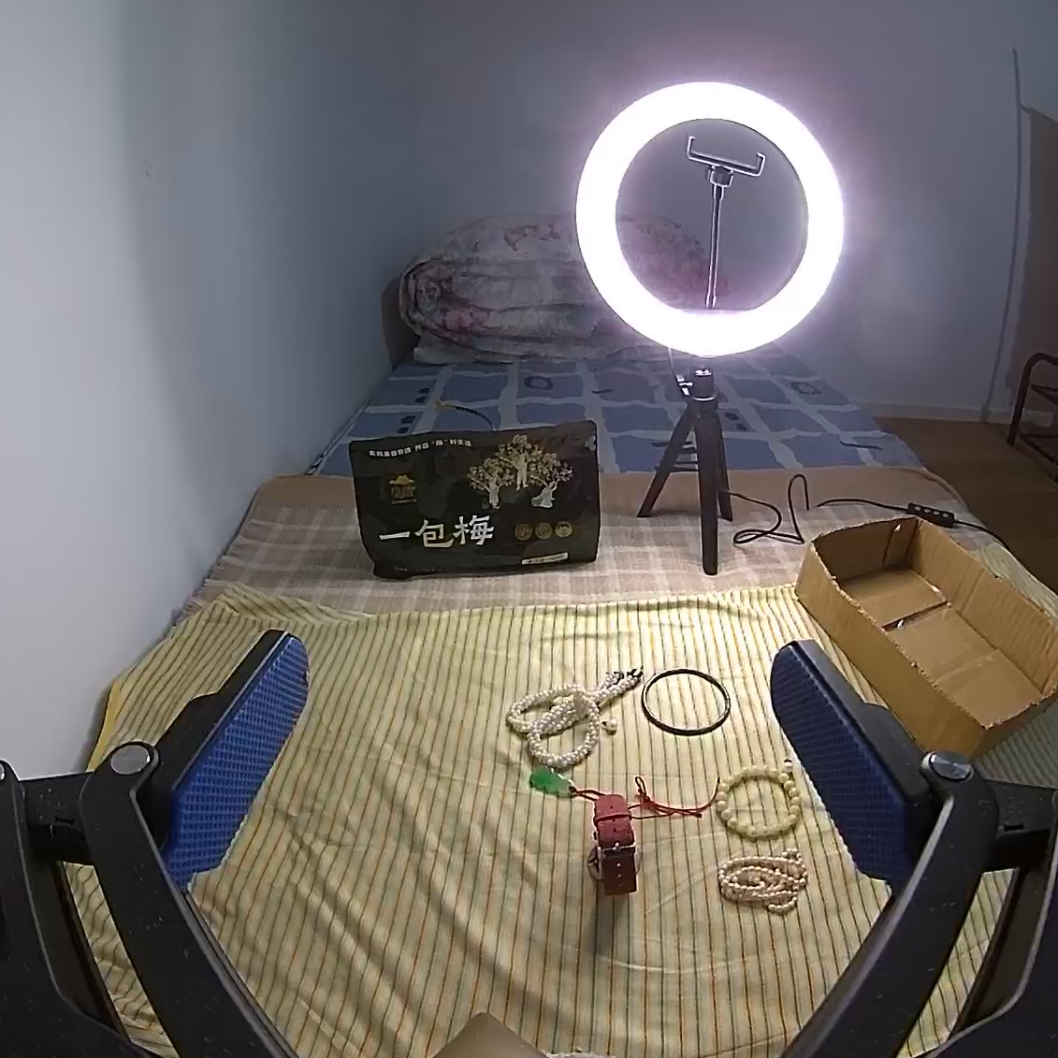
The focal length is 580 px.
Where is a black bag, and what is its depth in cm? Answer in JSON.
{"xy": [440, 500], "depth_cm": 55.1}
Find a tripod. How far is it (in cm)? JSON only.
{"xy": [700, 416], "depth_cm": 56.3}
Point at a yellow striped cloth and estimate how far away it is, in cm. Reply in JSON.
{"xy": [393, 890], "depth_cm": 27.8}
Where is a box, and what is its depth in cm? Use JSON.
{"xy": [960, 653], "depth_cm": 40.9}
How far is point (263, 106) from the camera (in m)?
0.621
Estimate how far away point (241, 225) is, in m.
0.623
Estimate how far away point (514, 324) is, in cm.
127.2
